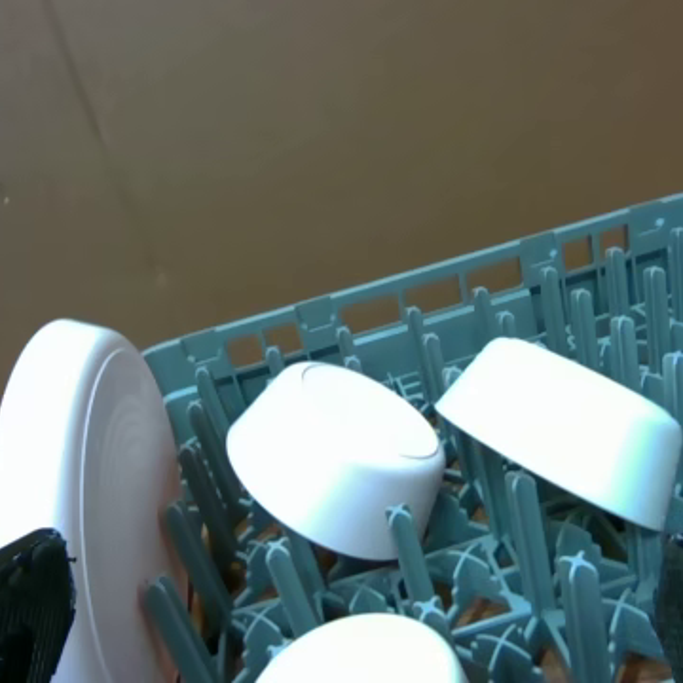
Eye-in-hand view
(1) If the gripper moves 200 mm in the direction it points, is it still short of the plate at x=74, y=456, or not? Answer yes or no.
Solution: no
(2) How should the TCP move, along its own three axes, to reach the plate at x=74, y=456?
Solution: 108 mm to the left; 63 mm down; 116 mm forward
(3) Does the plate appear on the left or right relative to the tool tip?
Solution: left
